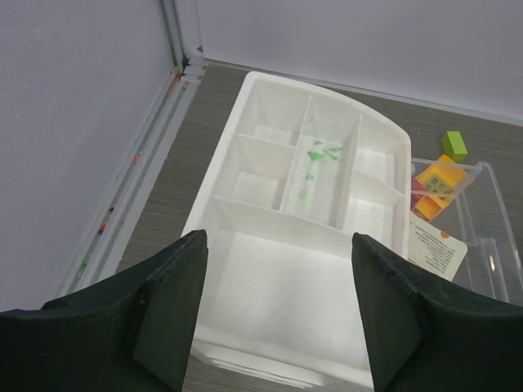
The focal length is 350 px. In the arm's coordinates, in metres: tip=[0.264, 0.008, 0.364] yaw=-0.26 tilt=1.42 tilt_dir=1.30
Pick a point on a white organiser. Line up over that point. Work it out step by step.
White organiser: pixel (306, 180)
Going straight down, the gripper lands at: (265, 320)
Offset right in the picture ≈ 0.035 m
Offset up in the picture ≈ 0.128 m
Picture right, in the arm's axes = (cos(yaw), sin(yaw)) = (cos(-0.26), sin(-0.26)) = (0.966, -0.257)
Picture up, in the arm's axes = (-sin(yaw), cos(yaw)) = (0.257, 0.966)
Move = offset right · picture right + offset up · picture up = 0.035 · (0.966, -0.257) + 0.128 · (0.257, 0.966) = (0.067, 0.115) m
Goal = tip + move = (0.264, 0.008) + (0.067, 0.115) = (0.331, 0.123) m
Distance to move = √(0.067² + 0.115²) = 0.133 m
Lined up before the move (within 0.02 m)? 0.133 ≥ 0.02, so no
